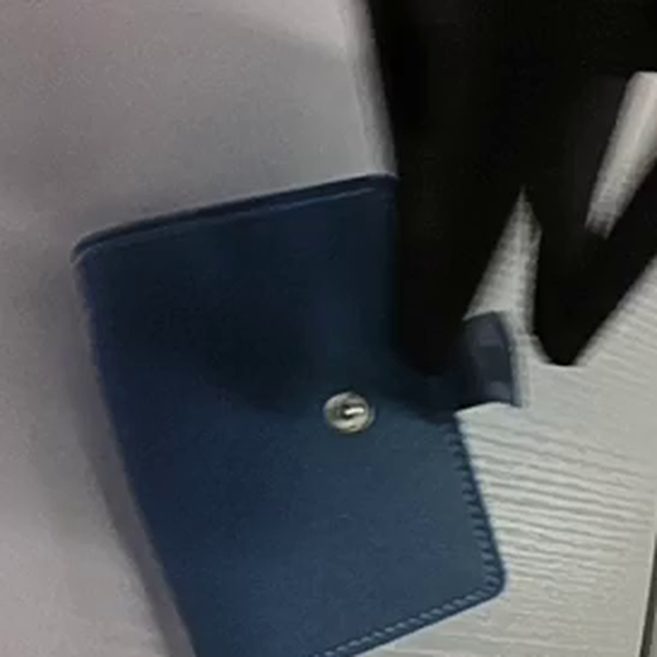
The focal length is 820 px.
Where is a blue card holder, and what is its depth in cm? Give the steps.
Pixel: (302, 480)
Opposite edges: (232, 206), (389, 638)
Span in the image = sqrt((389 - 232)^2 + (638 - 206)^2) = 460 px
True span ≈ 10.4 cm
Depth = focal length * true span / span in the image = 820 * 10.4 / 460 = 18.5 cm
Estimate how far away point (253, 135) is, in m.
0.21
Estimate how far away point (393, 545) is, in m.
0.18
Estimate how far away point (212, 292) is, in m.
0.18
